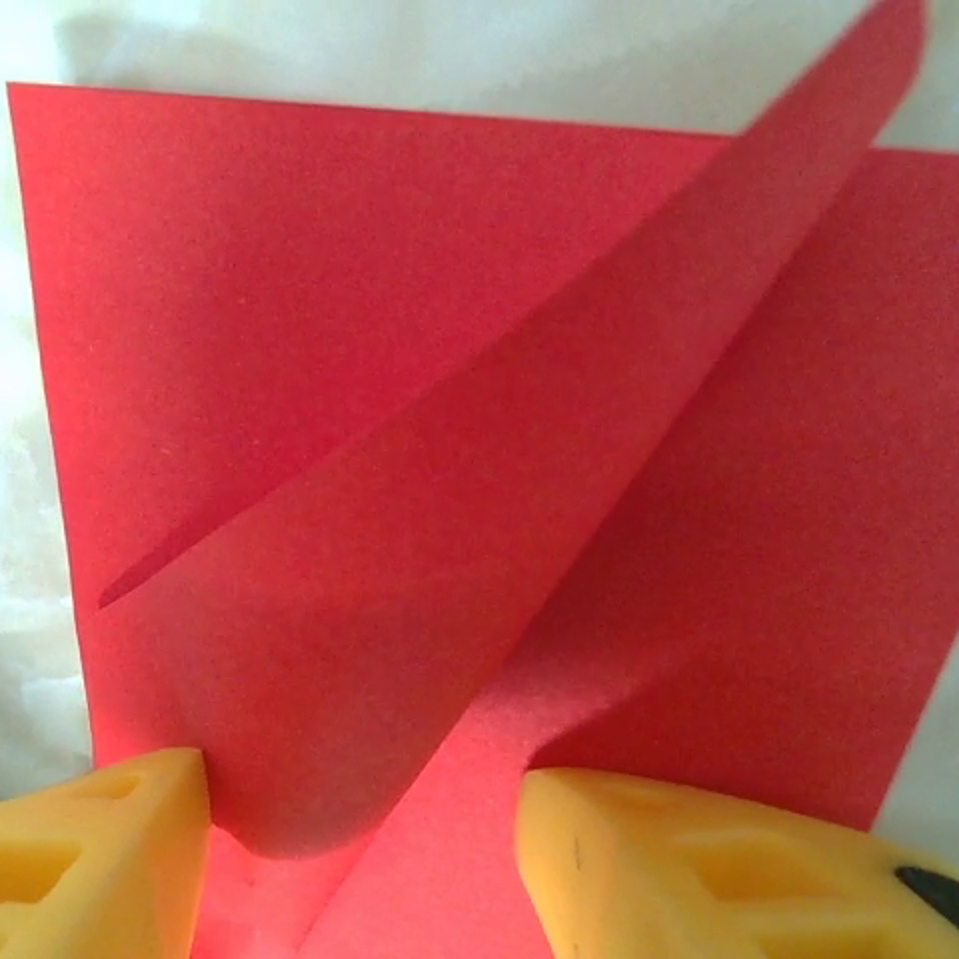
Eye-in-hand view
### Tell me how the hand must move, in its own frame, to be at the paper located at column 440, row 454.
0.6 cm to the right, 4.2 cm up and 0.1 cm forward

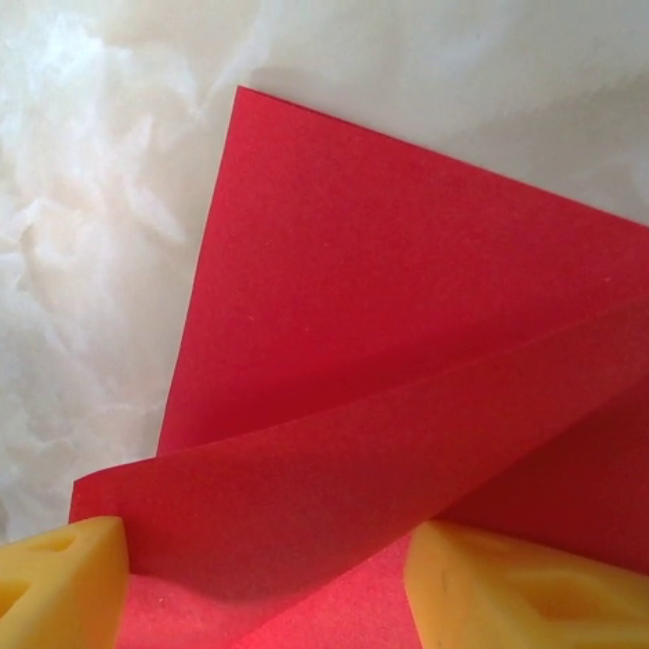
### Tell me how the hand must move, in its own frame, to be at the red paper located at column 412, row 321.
2.1 cm to the right, 3.9 cm up and 0.6 cm forward

